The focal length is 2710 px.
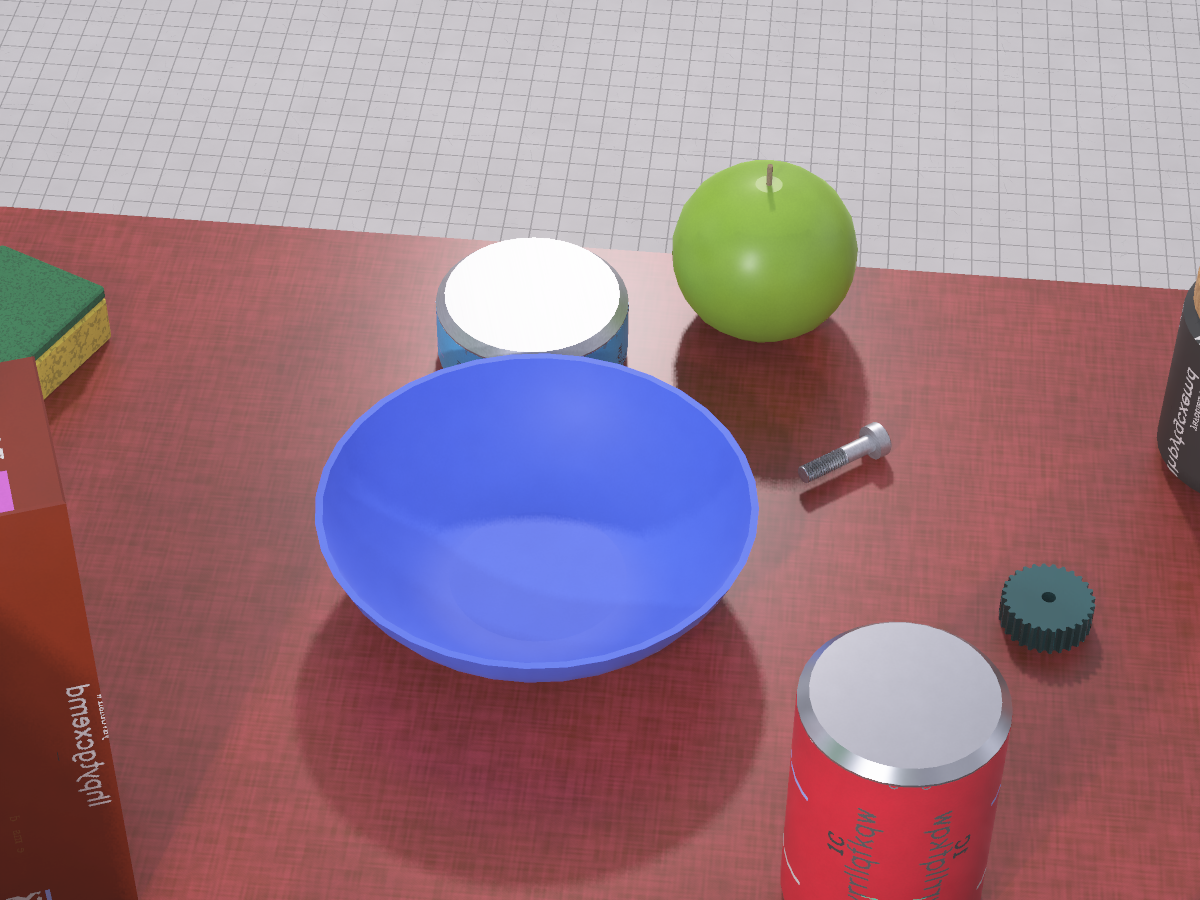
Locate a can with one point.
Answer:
[532, 304]

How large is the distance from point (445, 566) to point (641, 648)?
0.122m

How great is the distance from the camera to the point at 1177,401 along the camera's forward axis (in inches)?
44.65

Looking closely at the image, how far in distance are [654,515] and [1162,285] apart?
157.5cm

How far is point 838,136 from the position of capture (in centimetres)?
276.6

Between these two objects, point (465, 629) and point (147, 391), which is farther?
point (147, 391)

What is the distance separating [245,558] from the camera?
1.121 m

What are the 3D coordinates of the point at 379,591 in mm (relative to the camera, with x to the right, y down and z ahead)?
(-88, 57, 1084)

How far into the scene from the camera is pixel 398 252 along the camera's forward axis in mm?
1264

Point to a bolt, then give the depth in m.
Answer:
(850, 452), 1.154 m

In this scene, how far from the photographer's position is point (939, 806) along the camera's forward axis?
0.912m

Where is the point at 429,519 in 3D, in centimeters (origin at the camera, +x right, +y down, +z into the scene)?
(-7.1, 2.9, 112.7)

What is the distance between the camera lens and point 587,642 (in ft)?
3.554

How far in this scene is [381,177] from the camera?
106.75 inches

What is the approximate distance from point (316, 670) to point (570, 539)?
0.401 feet

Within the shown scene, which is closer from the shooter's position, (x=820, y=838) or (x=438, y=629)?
(x=820, y=838)

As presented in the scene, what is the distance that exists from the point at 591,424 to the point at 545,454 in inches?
0.92

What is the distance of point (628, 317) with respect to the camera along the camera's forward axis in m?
1.198

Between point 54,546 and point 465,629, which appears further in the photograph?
point 465,629
